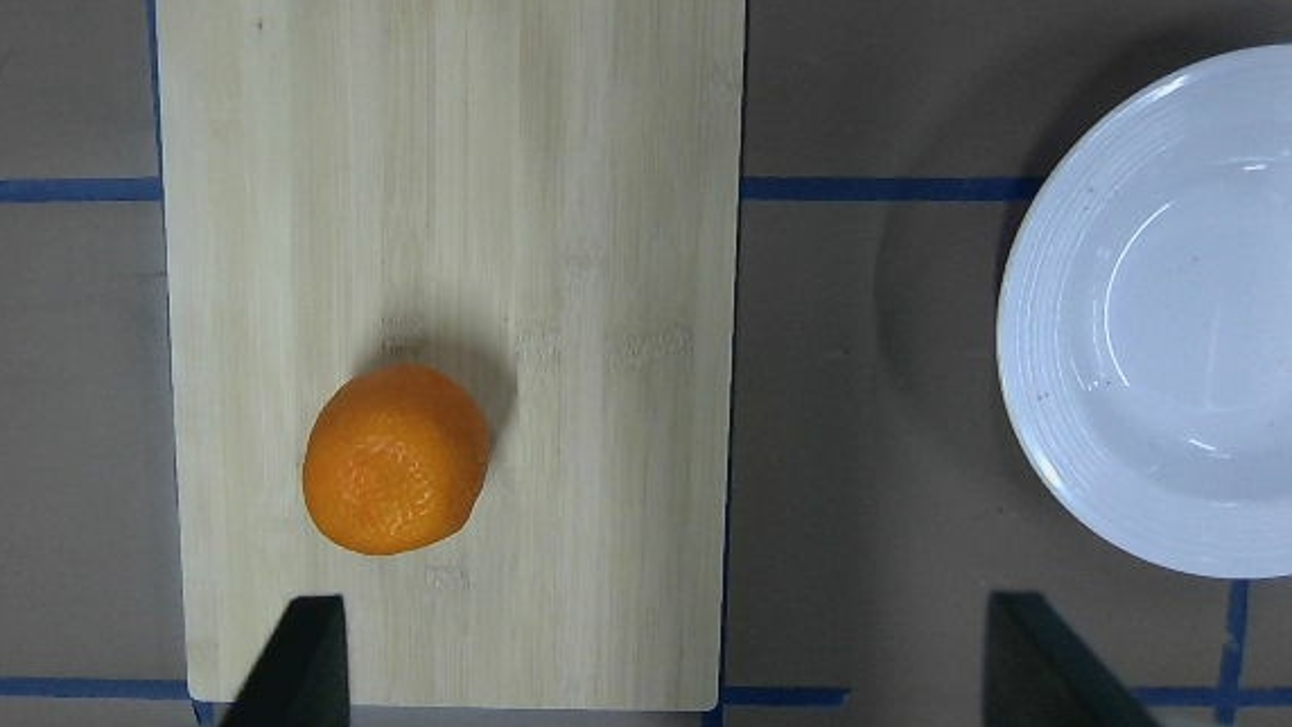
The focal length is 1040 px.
Planning a pinch grasp on the orange: how wide is it? Use inches. Answer: around 2.7 inches
Say the depth of the orange. Use inches. Answer: around 15.4 inches
